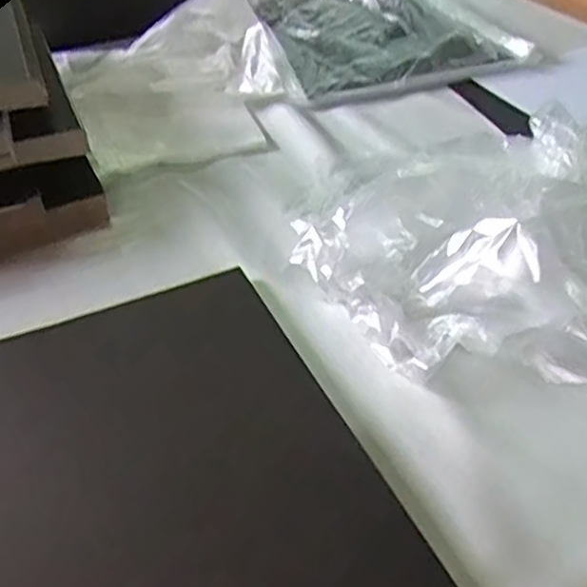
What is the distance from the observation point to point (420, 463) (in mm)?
592

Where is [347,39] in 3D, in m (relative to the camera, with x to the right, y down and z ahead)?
(0.095, -0.445, 1.217)

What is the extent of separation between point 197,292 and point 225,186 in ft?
0.744

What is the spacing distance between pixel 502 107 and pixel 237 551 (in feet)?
2.570

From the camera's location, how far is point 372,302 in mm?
678

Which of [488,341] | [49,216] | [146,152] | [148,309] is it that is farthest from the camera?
[146,152]

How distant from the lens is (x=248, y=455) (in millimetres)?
612

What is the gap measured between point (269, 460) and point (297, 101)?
2.089ft

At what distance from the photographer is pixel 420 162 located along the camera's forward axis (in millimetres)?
787

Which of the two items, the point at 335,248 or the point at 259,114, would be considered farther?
the point at 259,114

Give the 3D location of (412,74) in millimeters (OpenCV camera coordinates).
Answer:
(188, -346, 1096)

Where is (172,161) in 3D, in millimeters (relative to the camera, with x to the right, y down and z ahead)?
(-166, -182, 964)

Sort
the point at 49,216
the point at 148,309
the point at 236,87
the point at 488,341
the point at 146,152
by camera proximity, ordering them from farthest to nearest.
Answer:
the point at 236,87 > the point at 146,152 > the point at 49,216 > the point at 148,309 > the point at 488,341

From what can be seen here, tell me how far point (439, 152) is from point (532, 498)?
15.95 inches

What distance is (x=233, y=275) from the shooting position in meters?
0.770

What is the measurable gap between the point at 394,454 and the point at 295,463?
0.292ft

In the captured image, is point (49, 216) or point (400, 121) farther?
point (400, 121)

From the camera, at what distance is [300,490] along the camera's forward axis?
0.571 m

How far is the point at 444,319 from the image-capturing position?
67.0 cm

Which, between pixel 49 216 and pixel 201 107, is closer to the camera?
pixel 49 216

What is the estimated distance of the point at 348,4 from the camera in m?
1.320

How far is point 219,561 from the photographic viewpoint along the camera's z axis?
0.588 meters

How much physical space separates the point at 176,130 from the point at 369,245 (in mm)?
400
